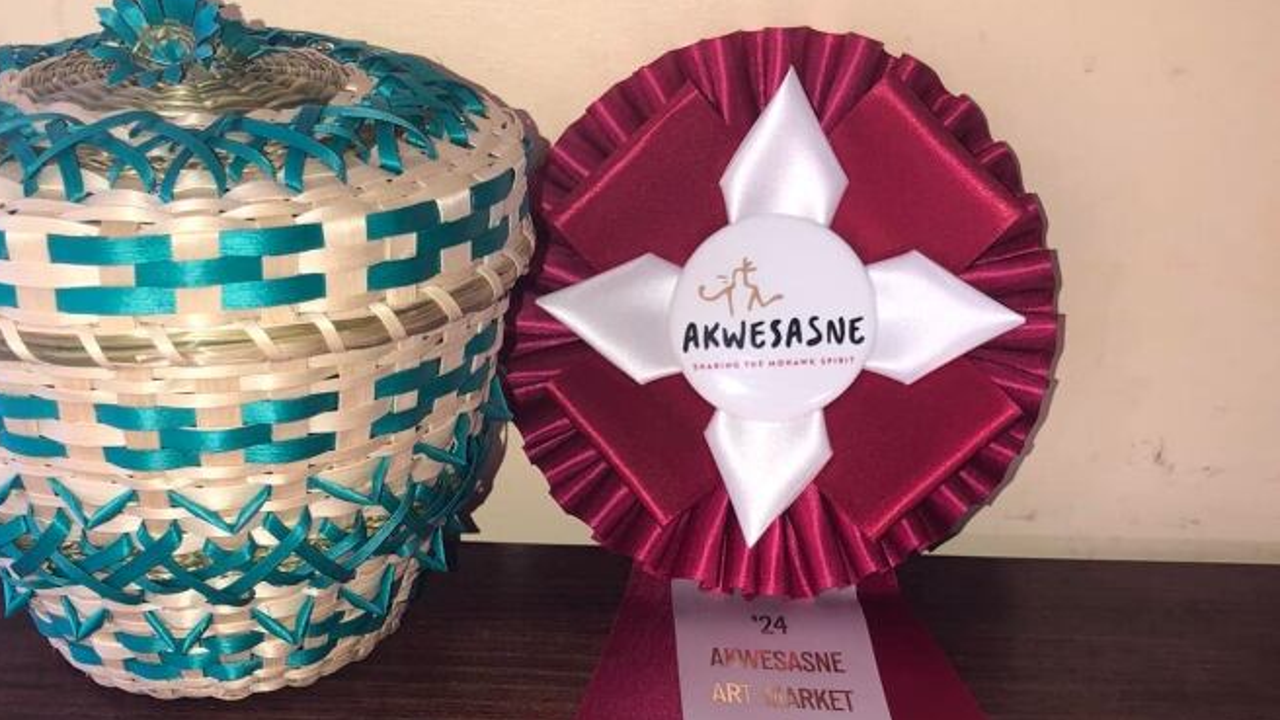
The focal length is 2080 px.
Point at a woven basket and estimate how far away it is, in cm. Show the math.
Pixel: (190, 328)
Endpoints: (14, 47), (383, 633)
Span in the image = √((383 - 14)² + (633 - 47)²) = 693 px
Real span ≈ 16.0 cm
Depth = focal length × real span / span in the image = 2080 × 16.0 / 693 = 48.0 cm
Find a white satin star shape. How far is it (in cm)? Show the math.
Pixel: (761, 215)
Endpoints: (640, 383), (918, 250)
Span in the image = √((918 - 640)² + (383 - 250)²) = 308 px
Real span ≈ 8.5 cm
Depth = focal length × real span / span in the image = 2080 × 8.5 / 308 = 57.4 cm
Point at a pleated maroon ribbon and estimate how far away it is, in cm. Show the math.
Pixel: (877, 217)
Endpoints: (713, 588), (857, 38)
Span in the image = √((857 - 713)² + (588 - 38)²) = 569 px
Real span ≈ 15.7 cm
Depth = focal length × real span / span in the image = 2080 × 15.7 / 569 = 57.4 cm
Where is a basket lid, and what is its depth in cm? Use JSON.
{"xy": [178, 190], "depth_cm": 45.6}
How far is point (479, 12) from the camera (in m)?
0.575
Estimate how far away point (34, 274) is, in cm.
45.2
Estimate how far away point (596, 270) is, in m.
0.577
